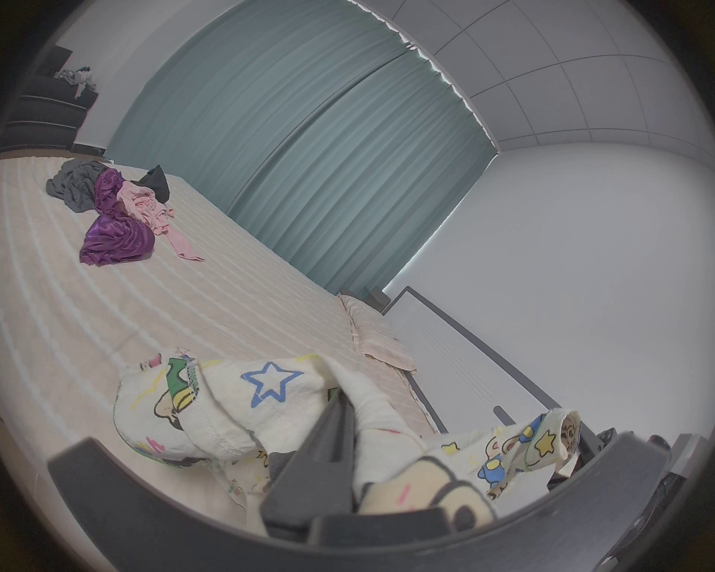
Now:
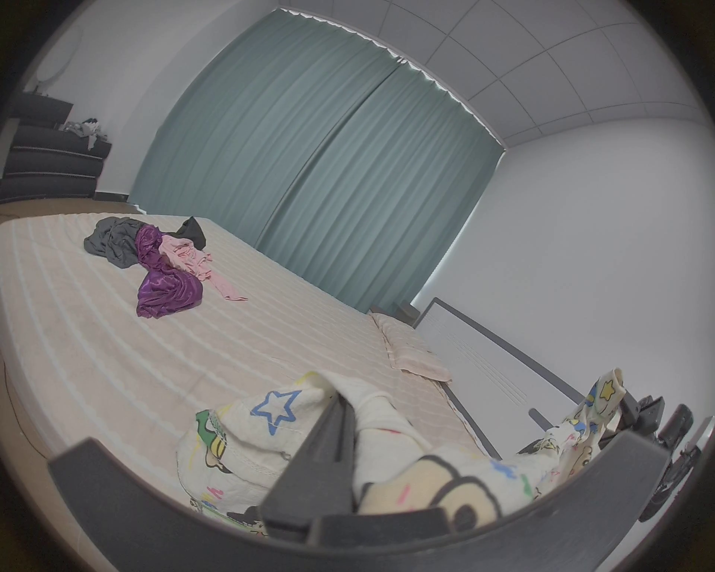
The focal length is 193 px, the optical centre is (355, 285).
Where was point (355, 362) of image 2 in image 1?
[316, 341]
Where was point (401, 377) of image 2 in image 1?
[364, 362]
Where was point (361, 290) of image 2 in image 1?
[333, 271]
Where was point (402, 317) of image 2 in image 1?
[371, 303]
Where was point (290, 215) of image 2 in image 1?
[268, 183]
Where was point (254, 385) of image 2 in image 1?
[192, 352]
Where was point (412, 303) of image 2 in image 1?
[384, 289]
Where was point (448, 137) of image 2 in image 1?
[443, 129]
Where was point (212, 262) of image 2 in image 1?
[173, 219]
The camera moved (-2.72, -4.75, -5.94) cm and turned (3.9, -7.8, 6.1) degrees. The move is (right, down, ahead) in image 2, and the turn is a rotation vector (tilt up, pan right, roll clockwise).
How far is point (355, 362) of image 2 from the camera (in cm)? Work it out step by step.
Same point in image 1: (316, 341)
Lens distortion: small
Without the rotation = (316, 341) rotated by (-3.9, 7.8, -6.1) degrees = (349, 357)
Parallax in x = 349 - 355 = -6 px, too small to triangulate
Depth by eye: about 76.9 cm
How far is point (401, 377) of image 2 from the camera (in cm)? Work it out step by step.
Same point in image 1: (364, 362)
Lens distortion: small
Without the rotation = (364, 362) rotated by (-3.9, 7.8, -6.1) degrees = (401, 376)
Parallax in y = 376 - 377 = -1 px, too small to triangulate
Depth by eye: about 88.1 cm
